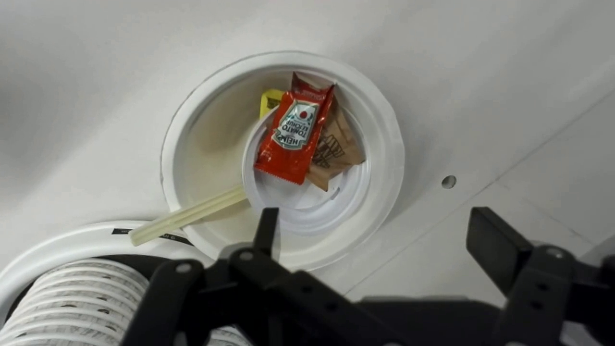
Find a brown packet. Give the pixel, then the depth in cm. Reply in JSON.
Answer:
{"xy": [343, 144], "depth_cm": 23.1}

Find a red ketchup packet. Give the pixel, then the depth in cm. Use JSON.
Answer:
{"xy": [289, 155], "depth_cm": 21.7}

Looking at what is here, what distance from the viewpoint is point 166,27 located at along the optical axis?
0.222 meters

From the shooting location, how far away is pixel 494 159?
0.312m

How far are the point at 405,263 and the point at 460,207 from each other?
0.245 feet

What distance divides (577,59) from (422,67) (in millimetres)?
133

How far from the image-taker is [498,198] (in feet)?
1.088

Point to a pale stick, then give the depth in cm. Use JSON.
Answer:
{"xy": [201, 208], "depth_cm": 21.8}

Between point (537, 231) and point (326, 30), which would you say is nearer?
point (326, 30)

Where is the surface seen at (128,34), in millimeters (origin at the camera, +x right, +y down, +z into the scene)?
(-113, -87, 220)

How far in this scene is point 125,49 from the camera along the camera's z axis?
223 millimetres

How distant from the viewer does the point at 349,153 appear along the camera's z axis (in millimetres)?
236

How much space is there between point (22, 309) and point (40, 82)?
140mm

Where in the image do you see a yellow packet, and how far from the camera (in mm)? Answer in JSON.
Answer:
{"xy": [270, 100], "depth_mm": 229}

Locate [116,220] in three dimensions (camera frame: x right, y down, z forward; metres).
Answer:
(-0.146, 0.034, 0.267)

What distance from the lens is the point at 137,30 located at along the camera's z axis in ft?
0.721

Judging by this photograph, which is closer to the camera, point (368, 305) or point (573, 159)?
point (368, 305)

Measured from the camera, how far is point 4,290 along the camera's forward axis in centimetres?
23.7

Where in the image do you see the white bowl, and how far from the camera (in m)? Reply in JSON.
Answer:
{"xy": [387, 159], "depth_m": 0.234}

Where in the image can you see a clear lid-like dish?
(289, 194)

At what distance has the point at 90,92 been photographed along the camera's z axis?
23.0cm

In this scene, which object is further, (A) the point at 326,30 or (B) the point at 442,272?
(B) the point at 442,272

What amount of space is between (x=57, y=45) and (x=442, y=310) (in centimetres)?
25.3
